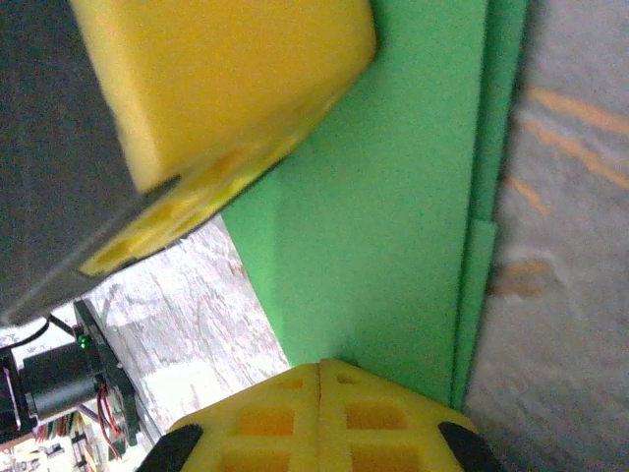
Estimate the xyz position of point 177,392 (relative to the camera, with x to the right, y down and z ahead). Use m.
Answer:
(-0.078, 0.089, 0.216)

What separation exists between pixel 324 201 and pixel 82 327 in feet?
1.50

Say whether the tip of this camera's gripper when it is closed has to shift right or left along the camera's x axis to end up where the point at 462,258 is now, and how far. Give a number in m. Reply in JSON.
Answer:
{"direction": "right", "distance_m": 0.022}

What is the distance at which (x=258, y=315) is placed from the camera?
12.0 centimetres

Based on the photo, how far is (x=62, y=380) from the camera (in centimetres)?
36.0

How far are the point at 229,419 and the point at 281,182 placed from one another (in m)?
0.05

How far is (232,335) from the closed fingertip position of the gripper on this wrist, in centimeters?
5.6

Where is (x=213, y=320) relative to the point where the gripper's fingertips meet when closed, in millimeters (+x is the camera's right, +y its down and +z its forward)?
(-41, -3, 56)

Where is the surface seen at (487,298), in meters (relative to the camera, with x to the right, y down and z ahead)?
(0.027, 0.010, 0.060)

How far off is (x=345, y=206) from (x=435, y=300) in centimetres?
2.5

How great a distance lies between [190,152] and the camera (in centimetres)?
4.5

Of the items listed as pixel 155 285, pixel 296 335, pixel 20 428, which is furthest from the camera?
pixel 20 428

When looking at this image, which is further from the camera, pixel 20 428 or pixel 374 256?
pixel 20 428

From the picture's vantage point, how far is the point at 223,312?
0.14 meters

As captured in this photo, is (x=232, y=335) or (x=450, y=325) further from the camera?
(x=232, y=335)

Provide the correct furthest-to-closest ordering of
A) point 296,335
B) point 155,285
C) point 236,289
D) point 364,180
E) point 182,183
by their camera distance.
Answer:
1. point 155,285
2. point 236,289
3. point 296,335
4. point 364,180
5. point 182,183

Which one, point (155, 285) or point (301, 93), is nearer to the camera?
point (301, 93)

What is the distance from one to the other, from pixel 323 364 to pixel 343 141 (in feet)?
0.16

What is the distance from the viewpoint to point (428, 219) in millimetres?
62

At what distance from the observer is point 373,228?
2.85 inches

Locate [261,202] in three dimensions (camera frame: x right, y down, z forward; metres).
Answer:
(-0.014, -0.009, 0.100)

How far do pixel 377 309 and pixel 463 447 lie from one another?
2.8 centimetres

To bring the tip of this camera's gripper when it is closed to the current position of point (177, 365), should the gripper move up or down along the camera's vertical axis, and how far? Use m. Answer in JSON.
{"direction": "down", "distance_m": 0.033}

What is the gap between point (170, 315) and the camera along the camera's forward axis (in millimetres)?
194

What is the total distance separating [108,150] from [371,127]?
41mm

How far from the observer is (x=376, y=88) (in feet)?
0.20

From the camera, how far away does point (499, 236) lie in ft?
0.19
